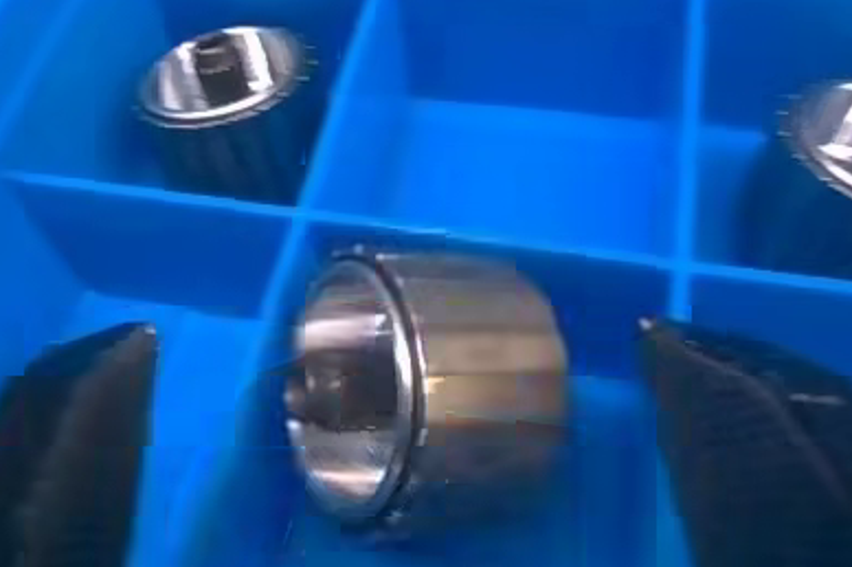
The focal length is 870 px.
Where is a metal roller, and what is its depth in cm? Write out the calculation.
Location: (429, 374)
Edge pixels: (286, 389), (567, 402)
Span in pixels = sqrt((567 - 286)**2 + (402 - 389)**2) = 281 px
Actual span ~ 3.8 cm
Depth = focal length * actual span / span in pixels = 870 * 3.8 / 281 = 11.8 cm
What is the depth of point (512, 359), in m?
0.112
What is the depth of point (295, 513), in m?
0.133
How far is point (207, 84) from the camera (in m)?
0.157
